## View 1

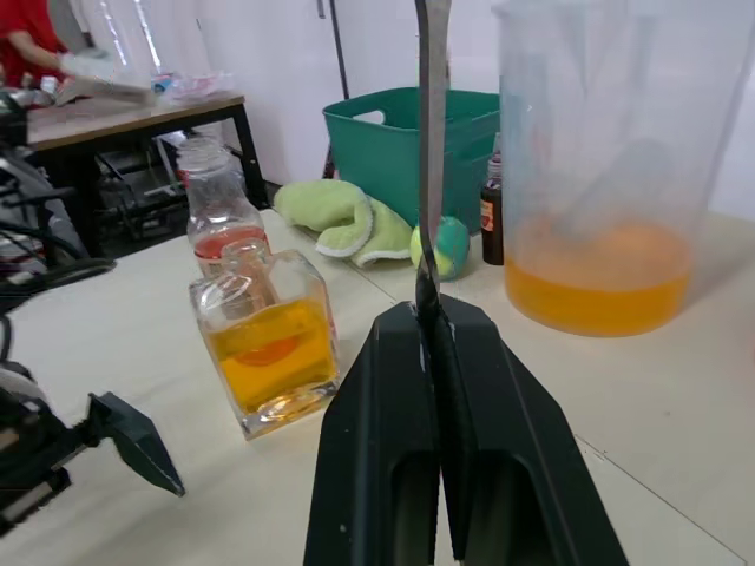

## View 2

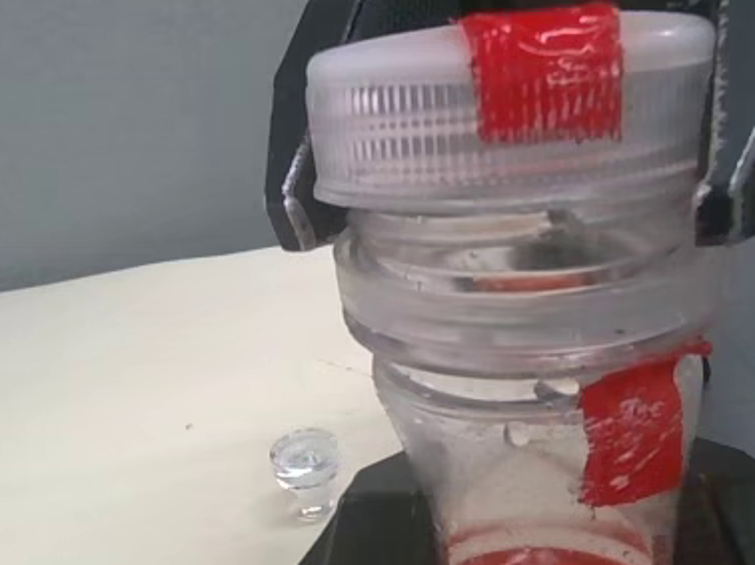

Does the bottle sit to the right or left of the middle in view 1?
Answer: left
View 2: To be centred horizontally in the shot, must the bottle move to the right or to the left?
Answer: left
